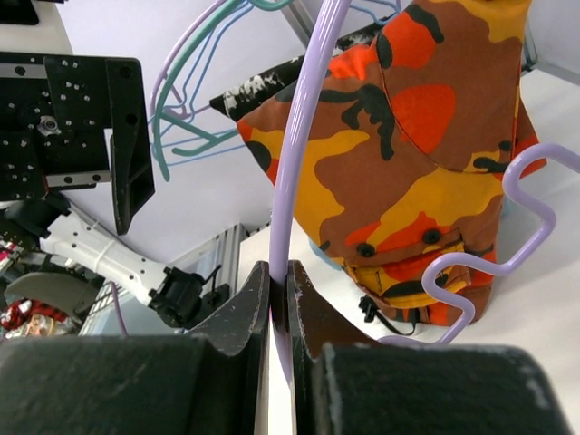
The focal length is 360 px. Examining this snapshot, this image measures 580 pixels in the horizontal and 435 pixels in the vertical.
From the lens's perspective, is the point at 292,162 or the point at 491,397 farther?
the point at 292,162

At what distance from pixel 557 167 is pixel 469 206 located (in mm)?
248

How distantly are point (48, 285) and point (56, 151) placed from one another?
2199 mm

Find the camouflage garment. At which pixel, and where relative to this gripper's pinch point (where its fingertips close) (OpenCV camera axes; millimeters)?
(435, 136), offset (131, -94, 160)

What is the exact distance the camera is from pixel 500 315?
1.324 ft

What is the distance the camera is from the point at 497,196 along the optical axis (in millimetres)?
345

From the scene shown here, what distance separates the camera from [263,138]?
13.20 inches

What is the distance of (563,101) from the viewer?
0.571m

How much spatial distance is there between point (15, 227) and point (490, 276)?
653 millimetres

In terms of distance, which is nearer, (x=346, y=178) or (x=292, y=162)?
(x=292, y=162)

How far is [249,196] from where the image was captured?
0.894m

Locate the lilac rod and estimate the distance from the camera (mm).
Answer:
[291, 154], 111 mm

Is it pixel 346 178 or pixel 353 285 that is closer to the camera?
pixel 346 178

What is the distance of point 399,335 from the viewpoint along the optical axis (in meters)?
0.443

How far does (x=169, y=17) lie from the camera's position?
0.656m

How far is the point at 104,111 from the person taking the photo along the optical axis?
261mm

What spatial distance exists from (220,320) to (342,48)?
453 mm

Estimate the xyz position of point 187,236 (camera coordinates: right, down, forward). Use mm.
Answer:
(-275, 42, 951)

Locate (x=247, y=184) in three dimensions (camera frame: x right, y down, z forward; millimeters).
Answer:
(-103, -89, 875)
